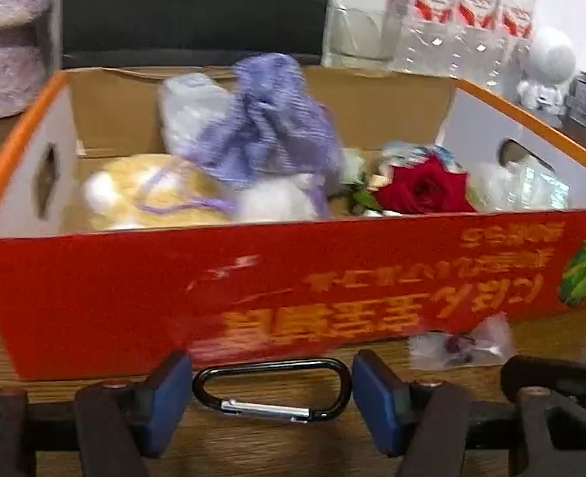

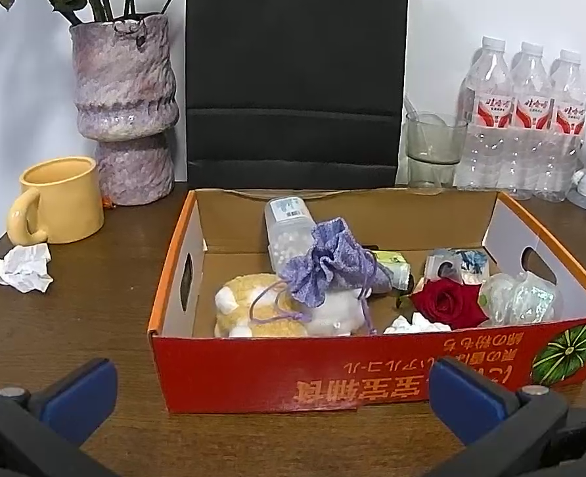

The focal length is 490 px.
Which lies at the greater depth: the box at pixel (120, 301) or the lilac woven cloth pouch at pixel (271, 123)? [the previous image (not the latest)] The lilac woven cloth pouch, it's more distant.
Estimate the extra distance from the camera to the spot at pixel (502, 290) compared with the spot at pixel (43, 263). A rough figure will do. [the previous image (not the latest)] By about 7 centimetres.
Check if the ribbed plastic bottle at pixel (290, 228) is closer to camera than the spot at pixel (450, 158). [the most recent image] yes
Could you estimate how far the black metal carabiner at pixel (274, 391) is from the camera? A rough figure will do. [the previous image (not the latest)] 19 centimetres from the camera.
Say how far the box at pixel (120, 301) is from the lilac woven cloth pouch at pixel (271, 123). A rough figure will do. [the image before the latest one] Close to 9 centimetres.
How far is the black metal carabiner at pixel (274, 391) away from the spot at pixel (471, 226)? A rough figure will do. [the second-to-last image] Somewhere around 10 centimetres.
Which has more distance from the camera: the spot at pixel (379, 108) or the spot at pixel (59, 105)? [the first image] The spot at pixel (379, 108) sits farther back.
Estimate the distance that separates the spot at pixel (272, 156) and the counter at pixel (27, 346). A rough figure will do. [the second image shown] 35 centimetres
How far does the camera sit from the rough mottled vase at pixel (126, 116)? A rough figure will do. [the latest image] It's about 55 centimetres away.
